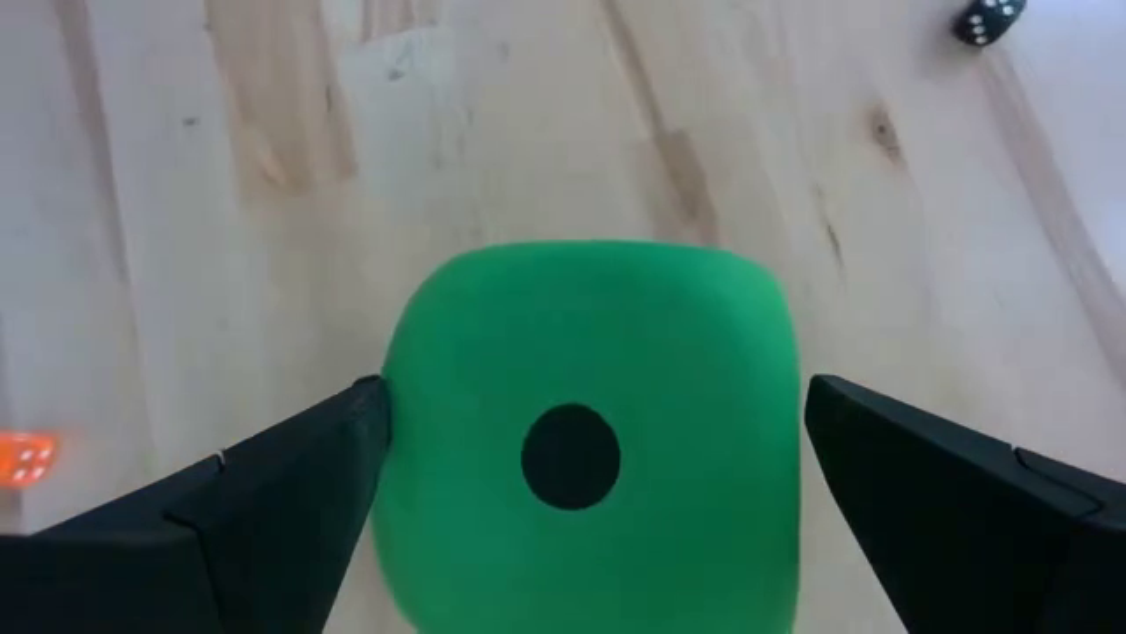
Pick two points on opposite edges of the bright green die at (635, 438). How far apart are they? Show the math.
Physical span ≈ 7.1 cm
Opposite edges: (393, 438), (797, 438)
Span in the image = 797 - 393 = 404 px
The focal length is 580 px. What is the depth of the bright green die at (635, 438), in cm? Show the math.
Distance from the camera = focal length * physical span / span in the image = 580 * 7.1 / 404 = 10.2 cm
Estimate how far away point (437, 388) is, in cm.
10.4
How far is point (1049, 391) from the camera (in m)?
0.17
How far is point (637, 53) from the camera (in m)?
0.19
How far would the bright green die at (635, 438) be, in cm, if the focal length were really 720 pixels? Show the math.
Distance from the camera = focal length * physical span / span in the image = 720 * 7.1 / 404 = 12.7 cm
